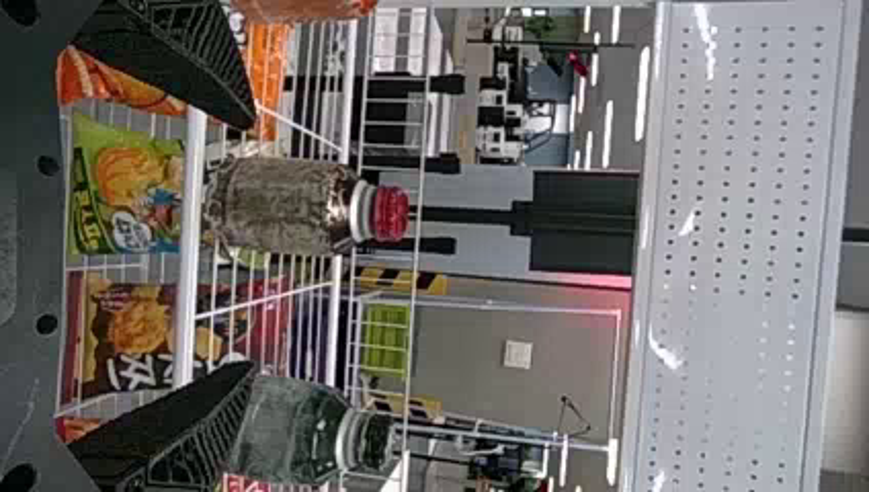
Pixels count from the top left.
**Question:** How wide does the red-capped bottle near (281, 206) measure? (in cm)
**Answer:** 6.3 centimeters.

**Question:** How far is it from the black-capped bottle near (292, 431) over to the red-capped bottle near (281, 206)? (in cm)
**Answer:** 15.3 centimeters.

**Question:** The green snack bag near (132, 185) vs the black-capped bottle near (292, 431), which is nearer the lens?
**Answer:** The black-capped bottle.

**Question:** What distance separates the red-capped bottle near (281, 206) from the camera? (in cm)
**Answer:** 28.3 centimeters.

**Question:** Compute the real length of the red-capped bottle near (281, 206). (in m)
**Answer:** 0.136 meters.

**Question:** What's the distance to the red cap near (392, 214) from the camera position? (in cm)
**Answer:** 29.3 centimeters.

